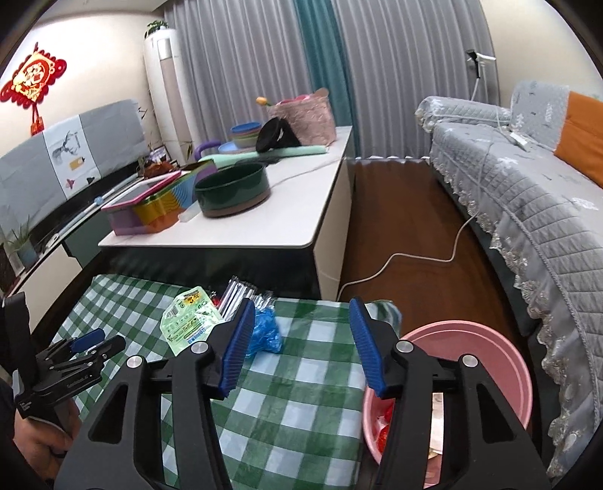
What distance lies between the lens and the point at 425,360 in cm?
6.4

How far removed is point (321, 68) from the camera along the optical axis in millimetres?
1477

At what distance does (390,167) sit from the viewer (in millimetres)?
1704

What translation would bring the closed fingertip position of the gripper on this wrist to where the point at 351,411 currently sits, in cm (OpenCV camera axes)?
(5.1, 13.3, 6.2)

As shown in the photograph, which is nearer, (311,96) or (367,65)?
(311,96)

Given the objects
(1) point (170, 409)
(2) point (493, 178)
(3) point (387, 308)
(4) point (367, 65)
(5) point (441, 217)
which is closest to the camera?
(1) point (170, 409)

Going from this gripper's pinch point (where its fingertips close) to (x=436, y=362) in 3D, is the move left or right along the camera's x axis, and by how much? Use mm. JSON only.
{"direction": "right", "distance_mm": 47}

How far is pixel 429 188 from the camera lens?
1.285m

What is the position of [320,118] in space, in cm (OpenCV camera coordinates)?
(6.4, -43.7, 69.5)

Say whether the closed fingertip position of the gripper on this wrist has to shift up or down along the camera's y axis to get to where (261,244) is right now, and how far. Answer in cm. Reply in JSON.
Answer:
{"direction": "up", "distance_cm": 4.1}

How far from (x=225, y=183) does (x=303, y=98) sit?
0.465m

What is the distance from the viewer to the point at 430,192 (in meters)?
1.245

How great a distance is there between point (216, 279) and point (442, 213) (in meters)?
1.113

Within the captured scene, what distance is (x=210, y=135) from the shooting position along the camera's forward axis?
2037 millimetres

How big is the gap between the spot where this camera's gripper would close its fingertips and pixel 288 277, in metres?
0.187

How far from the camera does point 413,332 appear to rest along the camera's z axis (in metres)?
0.284

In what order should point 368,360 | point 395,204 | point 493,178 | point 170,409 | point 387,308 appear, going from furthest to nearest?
point 395,204, point 493,178, point 387,308, point 170,409, point 368,360

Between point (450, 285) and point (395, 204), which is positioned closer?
point (450, 285)

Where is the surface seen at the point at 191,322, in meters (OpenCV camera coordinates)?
(-0.158, 0.108, 0.296)

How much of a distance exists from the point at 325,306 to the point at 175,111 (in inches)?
82.39

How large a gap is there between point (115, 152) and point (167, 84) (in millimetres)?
779

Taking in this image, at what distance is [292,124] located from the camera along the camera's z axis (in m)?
0.712

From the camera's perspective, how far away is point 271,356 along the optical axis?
0.872ft

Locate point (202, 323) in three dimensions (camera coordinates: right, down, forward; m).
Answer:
(-0.140, 0.108, 0.296)

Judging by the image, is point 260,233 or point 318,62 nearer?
point 260,233

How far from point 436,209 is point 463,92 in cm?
133.3

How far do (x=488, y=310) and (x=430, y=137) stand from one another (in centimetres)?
119.6
